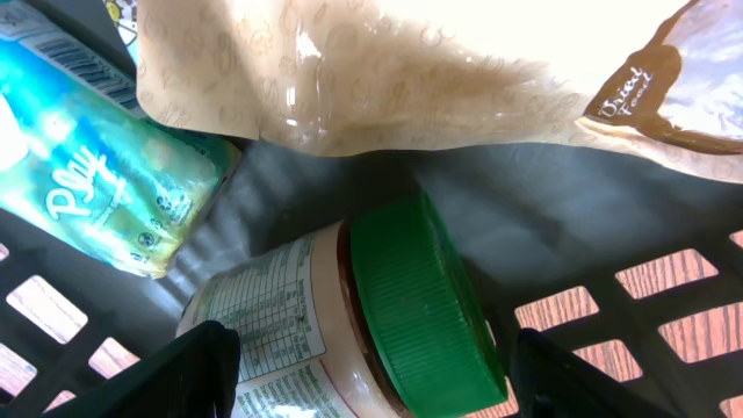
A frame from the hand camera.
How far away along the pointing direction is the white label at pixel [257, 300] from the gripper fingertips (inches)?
0.3 in

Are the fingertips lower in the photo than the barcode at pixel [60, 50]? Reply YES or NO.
YES

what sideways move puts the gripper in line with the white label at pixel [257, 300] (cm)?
left: 3.0 cm

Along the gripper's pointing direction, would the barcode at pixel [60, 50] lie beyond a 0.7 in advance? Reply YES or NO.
YES

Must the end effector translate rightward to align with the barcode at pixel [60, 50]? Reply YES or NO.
NO

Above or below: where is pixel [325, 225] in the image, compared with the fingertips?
above

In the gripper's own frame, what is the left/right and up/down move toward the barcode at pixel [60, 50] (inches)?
left: 3.3 in, up: 2.6 in

